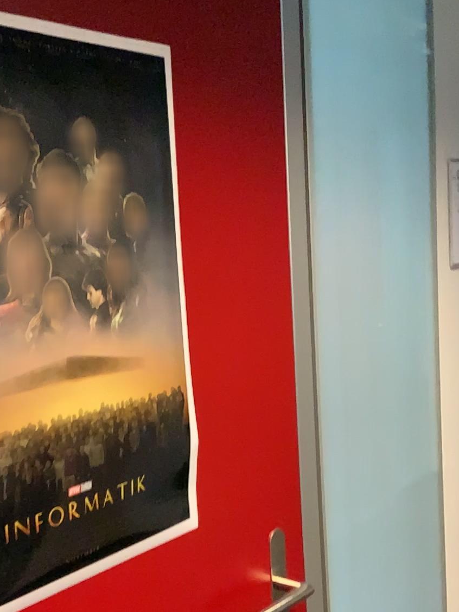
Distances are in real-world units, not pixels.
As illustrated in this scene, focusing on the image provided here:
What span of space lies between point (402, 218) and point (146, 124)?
2.44 ft

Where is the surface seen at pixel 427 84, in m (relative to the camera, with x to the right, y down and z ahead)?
(0.38, -0.43, 1.73)

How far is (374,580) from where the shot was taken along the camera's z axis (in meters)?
1.58

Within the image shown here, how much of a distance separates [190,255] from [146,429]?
0.79 feet

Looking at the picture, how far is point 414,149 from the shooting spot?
5.60ft

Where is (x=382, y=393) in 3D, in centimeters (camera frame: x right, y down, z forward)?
(28, 16, 161)

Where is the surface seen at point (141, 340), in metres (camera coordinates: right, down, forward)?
(-0.11, 0.04, 1.05)

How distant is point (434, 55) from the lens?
1752 millimetres

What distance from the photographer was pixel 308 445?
4.56ft

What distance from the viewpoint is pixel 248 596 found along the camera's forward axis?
1262 millimetres

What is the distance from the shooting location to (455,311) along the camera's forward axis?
1826 mm

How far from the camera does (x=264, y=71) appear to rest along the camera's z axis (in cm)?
128

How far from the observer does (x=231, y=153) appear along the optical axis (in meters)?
1.21

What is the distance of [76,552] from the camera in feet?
3.18
